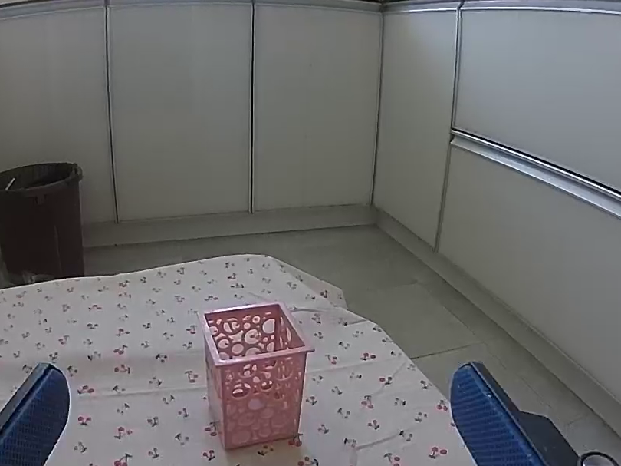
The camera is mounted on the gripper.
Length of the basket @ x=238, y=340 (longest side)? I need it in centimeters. 12.1cm
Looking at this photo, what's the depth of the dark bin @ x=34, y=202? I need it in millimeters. 980mm
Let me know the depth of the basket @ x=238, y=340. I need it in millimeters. 414mm
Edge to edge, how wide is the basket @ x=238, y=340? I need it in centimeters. 7.7cm
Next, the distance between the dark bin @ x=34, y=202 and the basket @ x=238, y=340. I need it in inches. 30.3in
